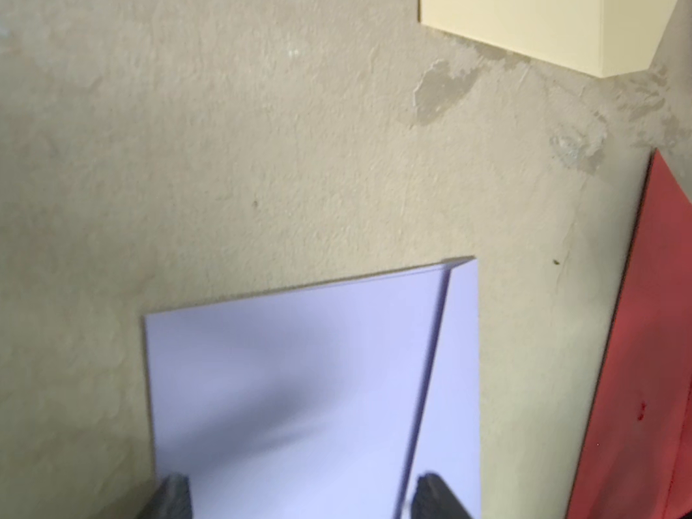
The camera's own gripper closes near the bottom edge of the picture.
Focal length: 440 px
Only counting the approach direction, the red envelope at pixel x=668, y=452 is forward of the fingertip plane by 11 cm.
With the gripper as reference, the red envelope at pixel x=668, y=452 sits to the right.
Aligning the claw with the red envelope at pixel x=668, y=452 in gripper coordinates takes 21 cm to the right and 12 cm down.
